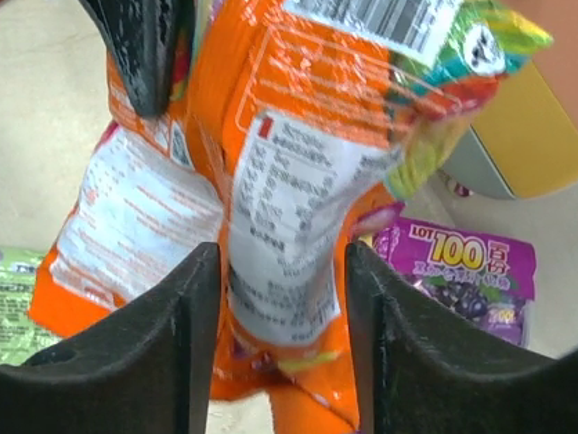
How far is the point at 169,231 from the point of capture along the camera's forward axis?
171mm

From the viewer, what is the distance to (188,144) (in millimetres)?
148

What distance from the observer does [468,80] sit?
0.383ft

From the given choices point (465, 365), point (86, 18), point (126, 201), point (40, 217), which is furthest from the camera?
point (86, 18)

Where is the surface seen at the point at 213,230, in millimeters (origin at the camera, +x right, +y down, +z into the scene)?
(-23, 4, 166)

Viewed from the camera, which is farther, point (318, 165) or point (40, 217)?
point (40, 217)

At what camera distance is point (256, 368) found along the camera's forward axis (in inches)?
6.22

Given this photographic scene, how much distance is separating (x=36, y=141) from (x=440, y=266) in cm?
33.2

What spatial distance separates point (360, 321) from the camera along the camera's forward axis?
0.377 feet

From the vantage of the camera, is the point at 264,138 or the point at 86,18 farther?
the point at 86,18

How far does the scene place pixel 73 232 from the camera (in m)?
0.18

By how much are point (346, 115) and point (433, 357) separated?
6.0 cm

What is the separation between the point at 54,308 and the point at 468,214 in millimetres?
379

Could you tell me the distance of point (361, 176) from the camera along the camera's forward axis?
0.12 metres

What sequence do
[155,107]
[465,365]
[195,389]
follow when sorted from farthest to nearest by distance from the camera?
[155,107], [195,389], [465,365]

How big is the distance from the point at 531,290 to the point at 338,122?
34.9cm

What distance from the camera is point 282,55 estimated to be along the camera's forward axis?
0.12 m

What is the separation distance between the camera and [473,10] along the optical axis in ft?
0.38

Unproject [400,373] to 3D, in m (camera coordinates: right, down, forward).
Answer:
(0.016, 0.022, 0.077)

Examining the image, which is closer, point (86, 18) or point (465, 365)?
point (465, 365)

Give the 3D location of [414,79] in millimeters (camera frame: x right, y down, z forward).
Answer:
(27, -29, 115)

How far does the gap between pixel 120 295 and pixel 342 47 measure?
0.12 metres

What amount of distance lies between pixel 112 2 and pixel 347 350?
4.52 inches
